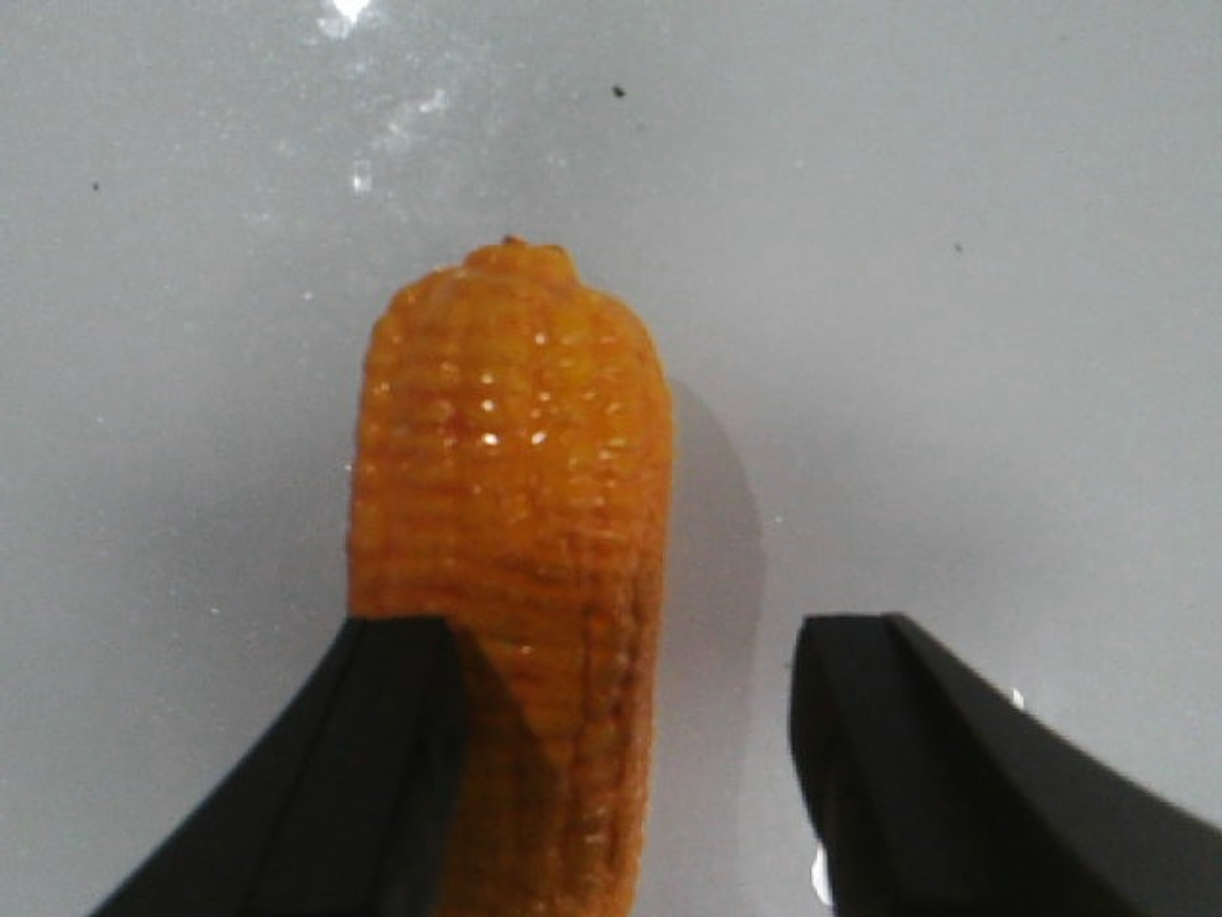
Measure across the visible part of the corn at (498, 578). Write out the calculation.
Real span ≈ 4.2 cm
Edge pixels: (349, 569), (662, 589)
Span in pixels = √((662 - 349)² + (589 - 569)²) = 314 px
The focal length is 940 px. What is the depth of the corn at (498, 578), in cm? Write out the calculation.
Distance from the camera = focal length × real span / span in pixels = 940 × 4.2 / 314 = 12.6 cm
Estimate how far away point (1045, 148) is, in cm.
16.0
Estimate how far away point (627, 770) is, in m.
0.125
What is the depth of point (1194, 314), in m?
0.157
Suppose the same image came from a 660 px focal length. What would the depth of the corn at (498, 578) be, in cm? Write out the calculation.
Distance from the camera = focal length × real span / span in pixels = 660 × 4.2 / 314 = 8.8 cm
